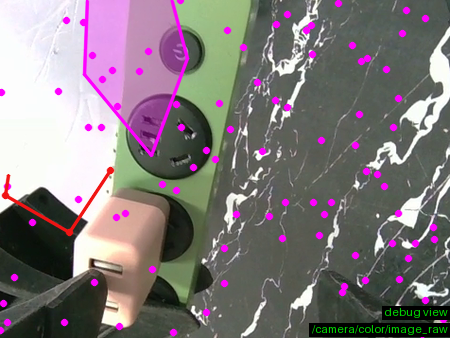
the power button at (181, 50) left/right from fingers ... 1.0 cm to the left
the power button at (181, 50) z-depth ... 15.8 cm
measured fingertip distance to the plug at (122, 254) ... 3.5 cm
